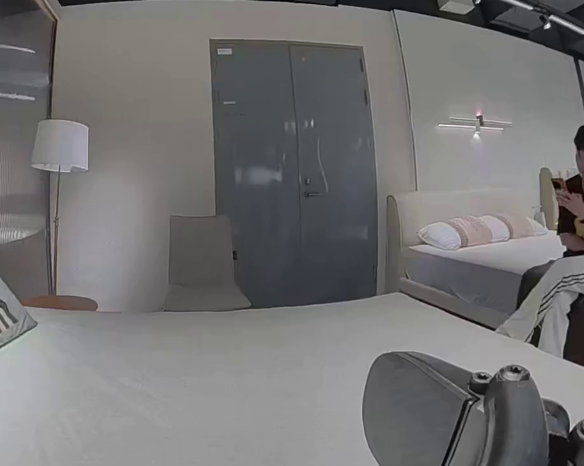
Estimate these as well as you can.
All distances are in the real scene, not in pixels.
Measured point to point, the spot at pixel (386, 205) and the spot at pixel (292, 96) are 1.3 m apart.
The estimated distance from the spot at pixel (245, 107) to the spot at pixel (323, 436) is 2.7 m.
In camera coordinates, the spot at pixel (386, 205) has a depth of 3.3 m.
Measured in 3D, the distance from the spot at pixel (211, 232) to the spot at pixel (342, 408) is 1.6 m.
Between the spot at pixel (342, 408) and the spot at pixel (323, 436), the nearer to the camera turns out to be the spot at pixel (323, 436).
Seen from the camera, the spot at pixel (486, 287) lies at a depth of 2.2 m.
